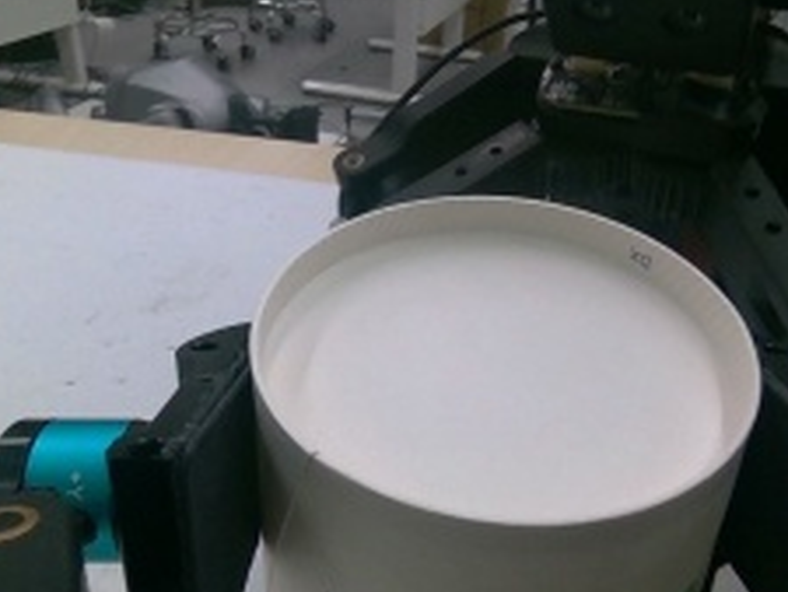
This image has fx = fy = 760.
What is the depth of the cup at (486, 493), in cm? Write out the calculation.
Physical size ≈ 5.2 cm
Edges: (264, 493), (730, 493)
Size in the image = 730 - 264 = 466 px
Depth = focal length · physical size / size in the image = 760 · 5.2 / 466 = 8.5 cm
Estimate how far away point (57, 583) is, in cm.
6.0
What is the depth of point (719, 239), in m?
0.16
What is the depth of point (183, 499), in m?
0.07
